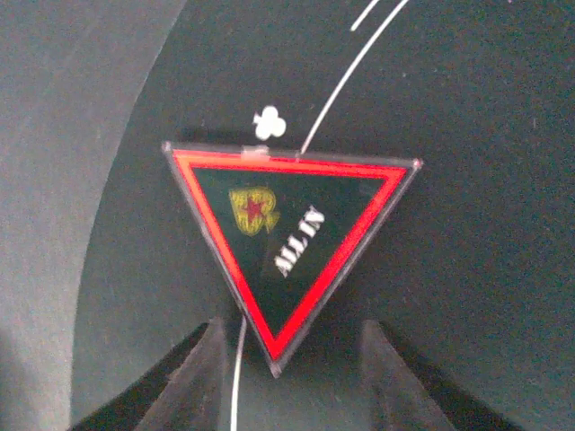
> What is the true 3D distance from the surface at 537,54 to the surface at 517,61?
0.6cm
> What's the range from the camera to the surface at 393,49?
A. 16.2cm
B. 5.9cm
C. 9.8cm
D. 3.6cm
C
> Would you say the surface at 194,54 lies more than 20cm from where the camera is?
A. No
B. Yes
A
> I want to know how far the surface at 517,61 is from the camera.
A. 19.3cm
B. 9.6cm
B
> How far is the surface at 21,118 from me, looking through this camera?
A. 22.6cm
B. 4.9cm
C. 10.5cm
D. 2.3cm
C
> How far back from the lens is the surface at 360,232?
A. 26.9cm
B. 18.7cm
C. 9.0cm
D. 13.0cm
C
